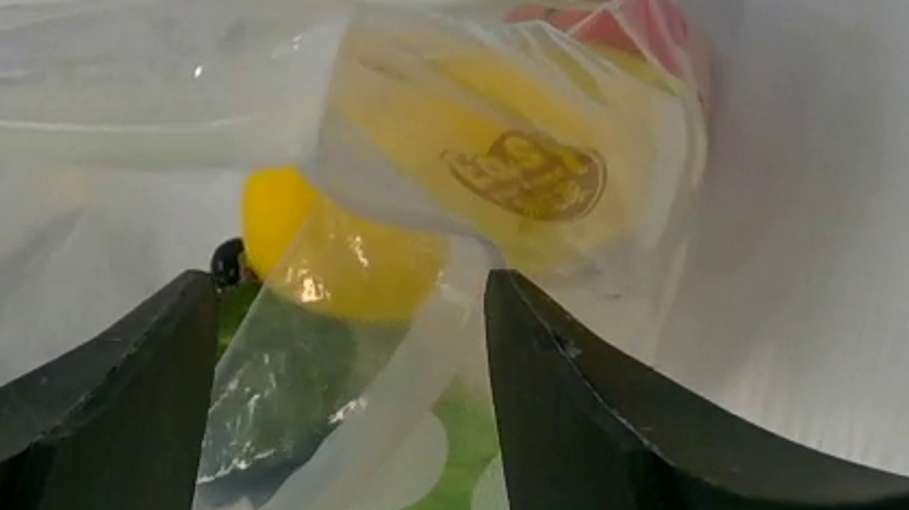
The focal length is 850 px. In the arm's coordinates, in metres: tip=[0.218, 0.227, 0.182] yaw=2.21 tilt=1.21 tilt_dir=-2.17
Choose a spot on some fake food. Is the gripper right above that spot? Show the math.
Fake food: at (328, 261)
Going straight down, the gripper lands at: (689, 316)
Offset right in the image: about -0.029 m
Offset up in the image: about 0.008 m
Image right, in the arm's axes = (cos(yaw), sin(yaw)) = (cos(2.21), sin(2.21)) = (-0.597, 0.803)
Image up, in the arm's axes = (-sin(yaw), cos(yaw)) = (-0.803, -0.597)
Move = offset right * image right + offset up * image up = -0.029 * (-0.597, 0.803) + 0.008 * (-0.803, -0.597) = (0.011, -0.028) m
Target = tip + move = (0.218, 0.227) + (0.011, -0.028) = (0.229, 0.199) m
Length of the move = sqrt(0.011^2 + (-0.028)^2) = 0.030 m
Lined up (within 0.02 m)? 0.030 >= 0.02, so no
